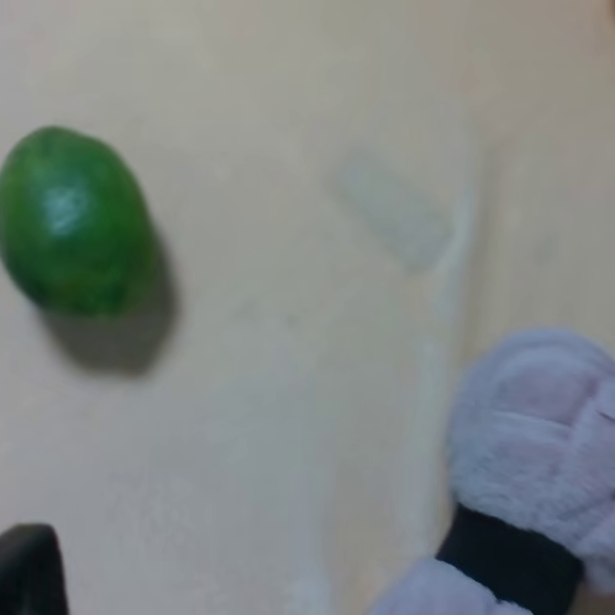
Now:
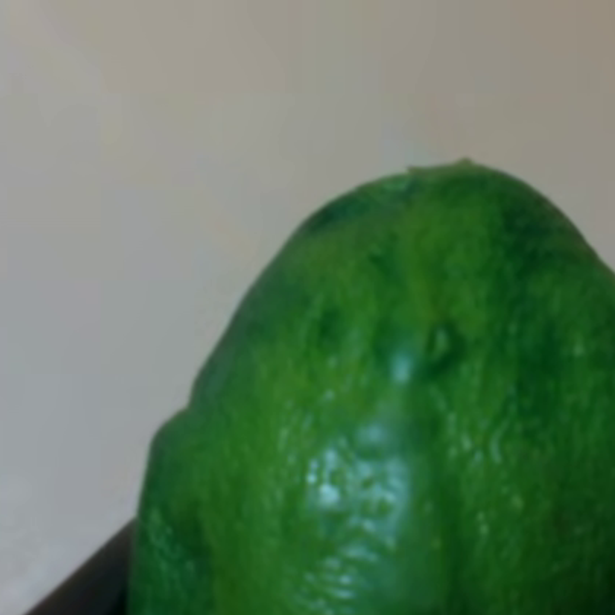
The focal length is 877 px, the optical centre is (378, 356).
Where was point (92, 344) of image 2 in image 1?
[179, 200]
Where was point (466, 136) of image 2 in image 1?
[488, 81]
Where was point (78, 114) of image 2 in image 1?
[197, 36]
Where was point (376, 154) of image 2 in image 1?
[420, 86]
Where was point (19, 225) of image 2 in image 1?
[136, 107]
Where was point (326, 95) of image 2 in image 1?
[387, 43]
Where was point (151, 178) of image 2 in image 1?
[246, 85]
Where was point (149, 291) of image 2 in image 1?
[232, 165]
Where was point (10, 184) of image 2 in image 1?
[135, 78]
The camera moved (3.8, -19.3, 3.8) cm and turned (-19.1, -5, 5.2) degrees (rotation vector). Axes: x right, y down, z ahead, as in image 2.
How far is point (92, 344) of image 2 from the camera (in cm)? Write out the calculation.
Match in image 1: (179, 200)
Lens distortion: small
Corrected for the turn = (179, 200) rotated by (19.1, 5, -5.2) degrees = (211, -109)
Disparity in y = -109 - 344 = -453 px
Pixels from centre = -109 - 356 = -465 px
Depth = (focal length × move down - pixels from centre × move ahead) / disparity = (877 × (-19.3) - (-465) × 3.8) / (-453) = (-16926.1 - (-1767)) / (-453) = -15159.1 / (-453) = 33.5 cm
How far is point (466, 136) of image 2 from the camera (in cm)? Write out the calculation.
Match in image 1: (488, 81)
Lens distortion: small
Corrected for the turn = (488, 81) rotated by (19.1, 5, -5.2) degrees = (550, -317)
Disparity in y = -317 - 136 = -453 px
Pixels from centre = -317 - 356 = -673 px
Depth = (focal length × move down - pixels from centre × move ahead) / disparity = (877 × (-19.3) - (-673) × 3.8) / (-453) = (-16926.1 - (-2557.4)) / (-453) = -14368.7 / (-453) = 31.7 cm
